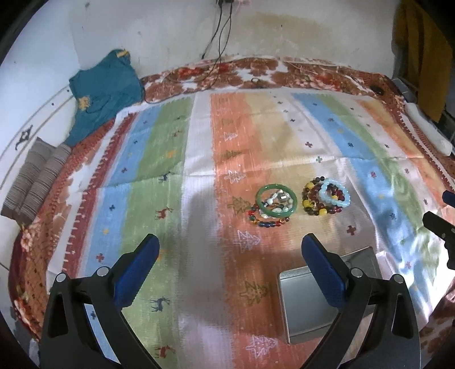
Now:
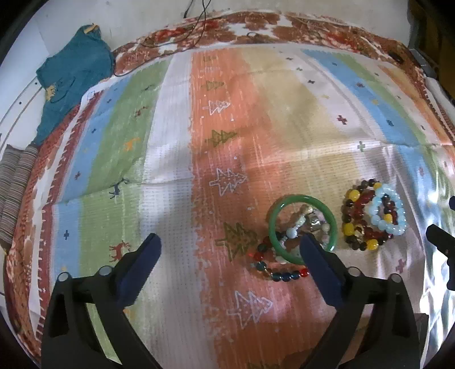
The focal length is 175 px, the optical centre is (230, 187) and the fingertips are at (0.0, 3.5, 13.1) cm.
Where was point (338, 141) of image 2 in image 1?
[302, 157]
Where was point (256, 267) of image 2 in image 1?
[250, 219]
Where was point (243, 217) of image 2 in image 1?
[243, 194]
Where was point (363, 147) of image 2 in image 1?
[320, 160]
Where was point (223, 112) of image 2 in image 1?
[233, 139]
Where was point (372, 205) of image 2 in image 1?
[321, 190]
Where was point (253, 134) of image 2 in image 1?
[250, 153]
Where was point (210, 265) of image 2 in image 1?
[224, 216]
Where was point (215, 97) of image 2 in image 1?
[228, 130]
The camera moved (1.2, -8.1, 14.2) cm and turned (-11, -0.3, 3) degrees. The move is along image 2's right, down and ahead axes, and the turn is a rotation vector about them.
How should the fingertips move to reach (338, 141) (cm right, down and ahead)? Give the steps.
In image 1: (302, 157)
Lens distortion: too large to triangulate
Estimated depth: about 20.1 cm
Right of the camera: about 14.7 cm
Down from the camera: about -6.3 cm
From the fingertips = (right, down, depth) - fingertips = (14.7, -6.3, 20.1) - (0.0, 3.5, 13.1) = (14.7, -9.8, 7.0) cm
If I closed now, would that point be between the fingertips? no
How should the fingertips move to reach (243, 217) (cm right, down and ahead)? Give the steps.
In image 1: (243, 194)
Lens distortion: small
Corrected for the turn = (243, 194) rotated by (11, 0.3, -3) degrees = (244, 159)
Disparity in y = 159 - 217 = -58 px
Pixels from centre = 159 - 187 = -28 px
Depth = (focal length * move down - pixels from centre * move ahead) / disparity = (175 * (-8.1) - (-28) * 14.2) / (-58) = (-1417.5 - (-397.6)) / (-58) = -1019.9 / (-58) = 17.6 cm
Right of the camera = (x - centre x) * depth / focal length = (243 - 230) * 17.6 / 175 = 1.3 cm
Down from the camera = (y - centre y) * depth / focal length = (217 - 187) * 17.6 / 175 = 3.0 cm
From the fingertips = (right, down, depth) - fingertips = (1.3, 3.0, 17.6) - (0.0, 3.5, 13.1) = (1.3, -0.5, 4.5) cm
If I closed now, would that point be between the fingertips? no
